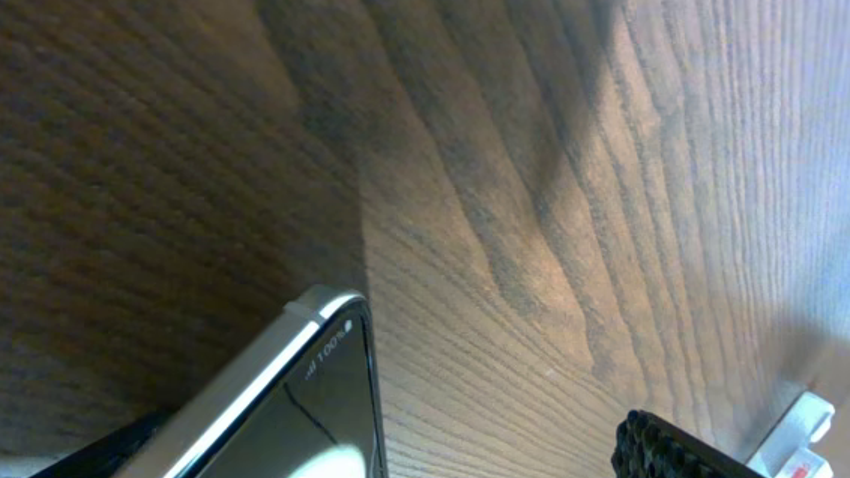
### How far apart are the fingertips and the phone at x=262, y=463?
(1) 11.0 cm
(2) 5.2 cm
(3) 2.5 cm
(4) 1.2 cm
3

